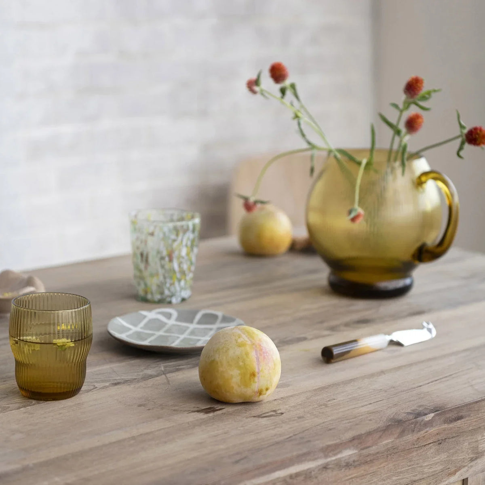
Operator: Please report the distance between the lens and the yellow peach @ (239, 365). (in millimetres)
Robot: 878 mm
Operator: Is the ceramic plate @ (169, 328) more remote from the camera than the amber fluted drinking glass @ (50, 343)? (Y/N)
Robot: Y
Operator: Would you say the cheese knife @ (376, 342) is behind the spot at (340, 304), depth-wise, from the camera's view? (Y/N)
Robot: N
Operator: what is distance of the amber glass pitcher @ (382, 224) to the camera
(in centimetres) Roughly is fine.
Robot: 114 cm
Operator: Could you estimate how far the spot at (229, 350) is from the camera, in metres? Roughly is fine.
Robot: 0.88 m
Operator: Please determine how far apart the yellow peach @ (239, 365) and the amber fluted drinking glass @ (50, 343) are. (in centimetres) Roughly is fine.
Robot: 16 cm
